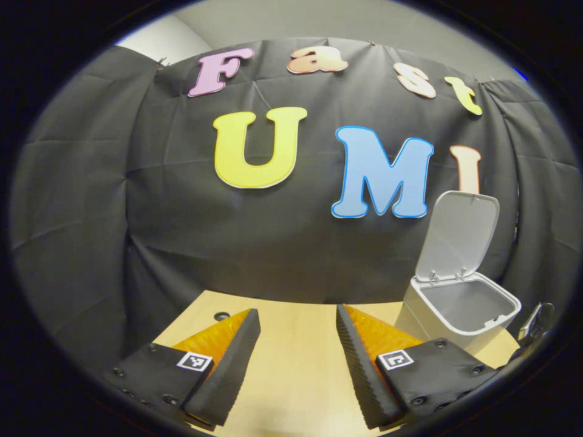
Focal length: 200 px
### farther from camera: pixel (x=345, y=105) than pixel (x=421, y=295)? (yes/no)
Yes.

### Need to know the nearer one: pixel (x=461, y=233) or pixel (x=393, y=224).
Pixel (x=461, y=233).

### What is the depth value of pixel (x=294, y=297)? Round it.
0.66 metres.

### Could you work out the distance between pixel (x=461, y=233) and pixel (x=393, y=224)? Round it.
0.29 metres.

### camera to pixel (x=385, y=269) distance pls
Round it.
0.61 metres.

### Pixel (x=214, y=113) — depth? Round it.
0.60 metres.

